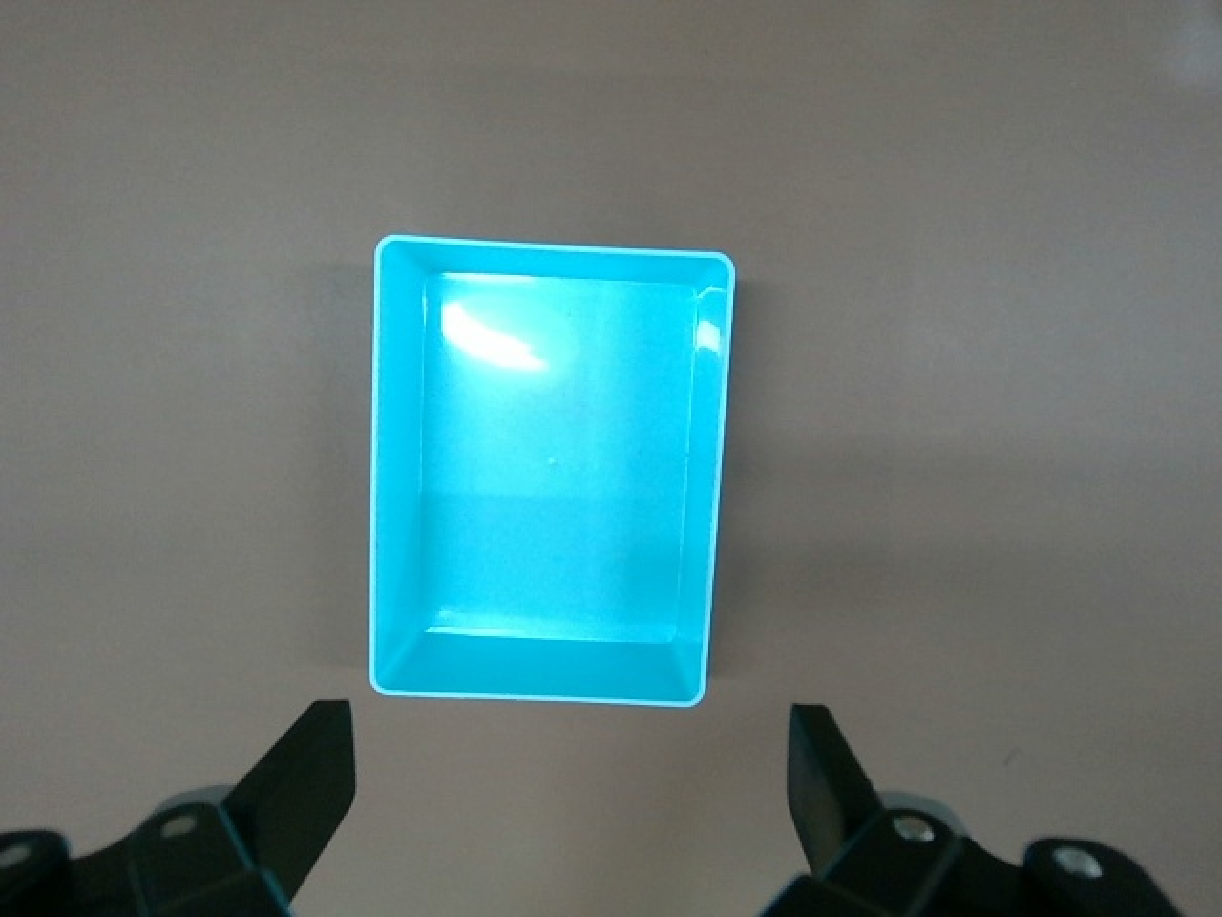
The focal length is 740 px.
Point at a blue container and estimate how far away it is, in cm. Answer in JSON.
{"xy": [552, 469], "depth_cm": 61.6}
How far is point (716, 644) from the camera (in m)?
0.637
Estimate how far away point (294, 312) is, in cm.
59.1
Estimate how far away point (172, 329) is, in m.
0.589
